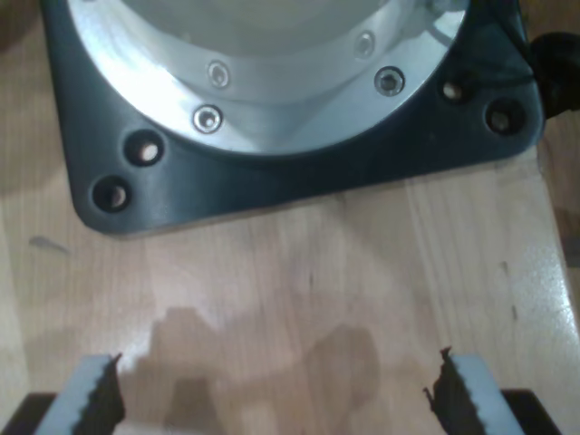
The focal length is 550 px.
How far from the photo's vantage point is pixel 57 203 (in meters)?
0.176

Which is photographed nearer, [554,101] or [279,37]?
[279,37]

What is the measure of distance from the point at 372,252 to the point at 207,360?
0.061 m

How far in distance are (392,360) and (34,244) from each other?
0.384 ft

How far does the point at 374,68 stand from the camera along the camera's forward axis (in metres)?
0.159

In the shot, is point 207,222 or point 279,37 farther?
point 207,222

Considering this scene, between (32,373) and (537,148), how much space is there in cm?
17.2

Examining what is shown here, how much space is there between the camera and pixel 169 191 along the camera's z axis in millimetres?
170

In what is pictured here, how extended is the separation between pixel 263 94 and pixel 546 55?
0.280 feet

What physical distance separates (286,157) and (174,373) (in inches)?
2.94

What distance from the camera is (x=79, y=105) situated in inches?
6.76

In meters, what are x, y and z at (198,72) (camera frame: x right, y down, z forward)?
(-0.026, -0.042, 0.157)

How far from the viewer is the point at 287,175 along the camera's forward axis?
169mm

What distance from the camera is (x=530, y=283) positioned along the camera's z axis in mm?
170

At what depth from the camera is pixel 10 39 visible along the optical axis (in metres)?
0.181

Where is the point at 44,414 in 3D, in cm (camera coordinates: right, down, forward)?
(-5.0, 3.9, 11.3)

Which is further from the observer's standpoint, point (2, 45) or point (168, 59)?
point (2, 45)

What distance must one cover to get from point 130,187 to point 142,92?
29mm

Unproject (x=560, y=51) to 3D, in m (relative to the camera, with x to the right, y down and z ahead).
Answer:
(0.080, -0.050, 0.165)

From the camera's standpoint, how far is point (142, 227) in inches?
6.69

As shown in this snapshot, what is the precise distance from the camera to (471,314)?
16.9 centimetres
